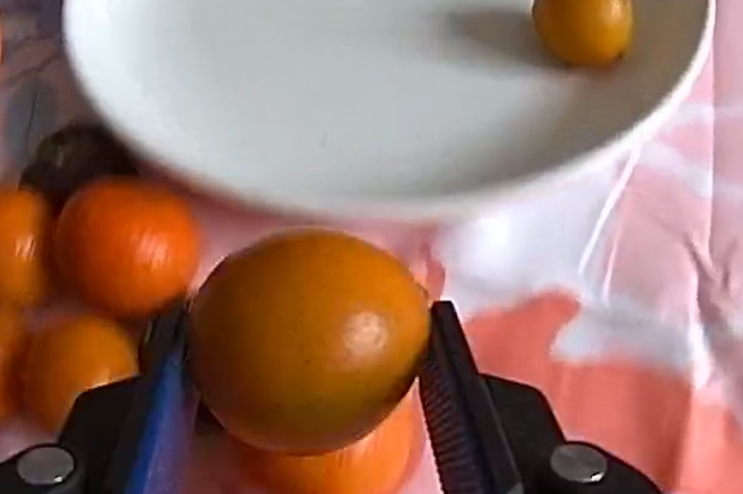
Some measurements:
(1) in the photo, does the large orange located at (308, 327) have to go down or up to get to the white plate located at (267, 27)?
Solution: Up
(2) So to get the white plate located at (267, 27) to the large orange located at (308, 327), are we moving it closer to the camera or farther from the camera?
Solution: Closer
(3) Would the large orange located at (308, 327) turn out narrow enough for fingers spreading to 8 centimeters?
Solution: Yep
